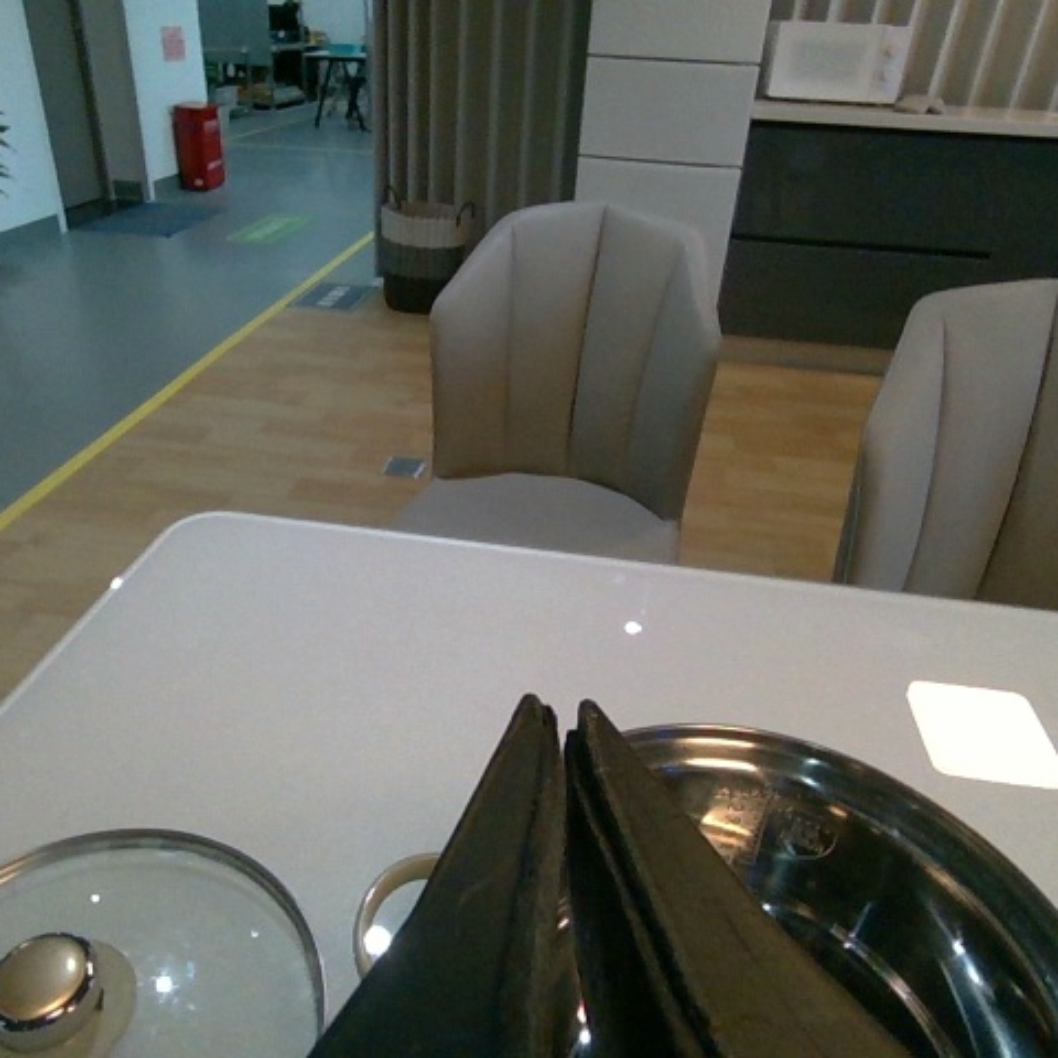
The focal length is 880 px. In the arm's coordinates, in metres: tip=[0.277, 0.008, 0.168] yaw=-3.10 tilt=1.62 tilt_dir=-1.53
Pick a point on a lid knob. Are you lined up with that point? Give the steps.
Lid knob: pixel (42, 990)
Going straight down, the gripper lands: below the image
Offset right in the image ≈ -0.181 m
Offset up in the image ≈ 0.158 m
Image right, in the arm's axes = (cos(yaw), sin(yaw)) = (cos(-3.10), sin(-3.10)) = (-0.999, -0.042)
Image up, in the arm's axes = (-sin(yaw), cos(yaw)) = (0.042, -0.999)
Move = offset right * image right + offset up * image up = -0.181 * (-0.999, -0.042) + 0.158 * (0.042, -0.999) = (0.187, -0.150) m
Goal = tip + move = (0.277, 0.008) + (0.187, -0.150) = (0.464, -0.142) m
Length of the move = sqrt(0.187^2 + (-0.150)^2) = 0.240 m
Lined up (within 0.02 m)? 0.240 >= 0.02, so no
